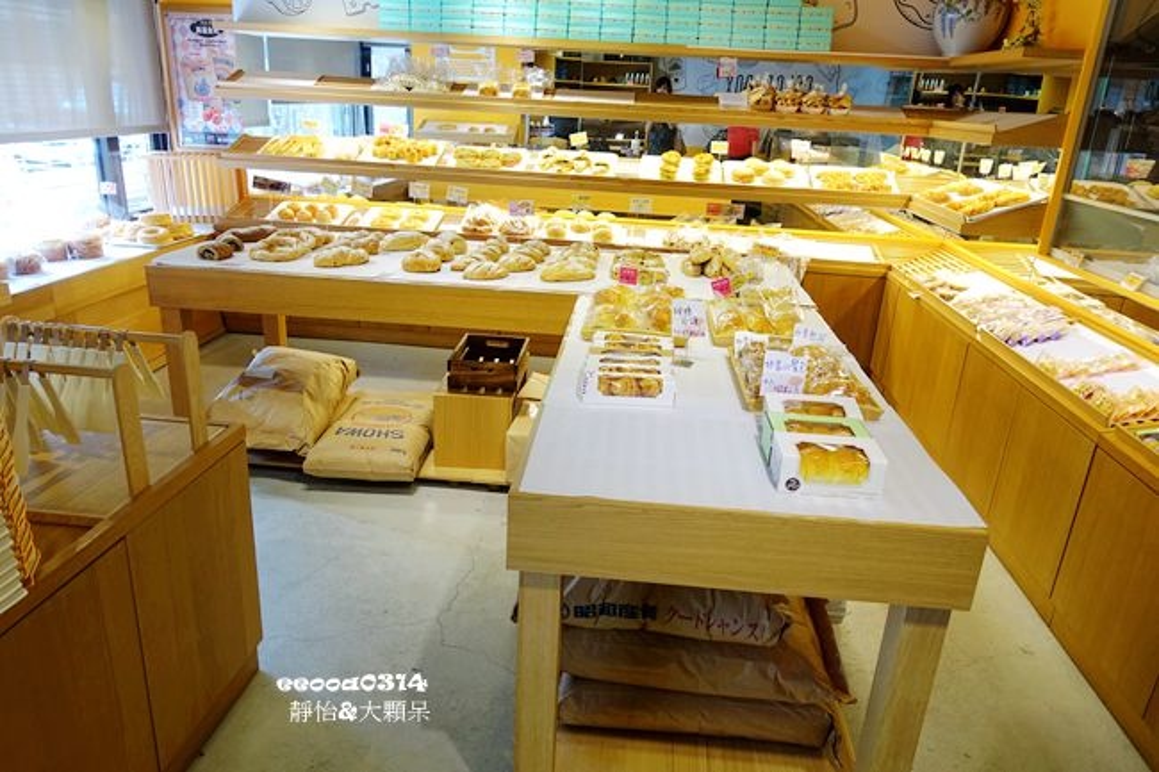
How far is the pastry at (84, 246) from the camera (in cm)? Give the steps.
Edge pixels: (68, 246), (104, 246)
True span ≈ 18.1 cm
Apparent span = 104 − 68 = 36 px
Focal length ≈ 770 px
Depth = focal length × true span / apparent span = 770 × 18.1 / 36 = 387.1 cm
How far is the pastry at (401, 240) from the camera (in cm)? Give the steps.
Edge pixels: (380, 241), (427, 241)
True span ≈ 22.7 cm
Apparent span = 427 − 380 = 47 px
Depth = focal length × true span / apparent span = 770 × 22.7 / 47 = 371.9 cm
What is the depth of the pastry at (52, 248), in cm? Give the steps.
Edge pixels: (36, 249), (69, 249)
True span ≈ 15.2 cm
Apparent span = 69 − 36 = 33 px
Depth = focal length × true span / apparent span = 770 × 15.2 / 33 = 354.7 cm
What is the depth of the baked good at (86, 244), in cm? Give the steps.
Edge pixels: (68, 245), (104, 245)
True span ≈ 18.0 cm
Apparent span = 104 − 68 = 36 px
Depth = focal length × true span / apparent span = 770 × 18.0 / 36 = 385.0 cm
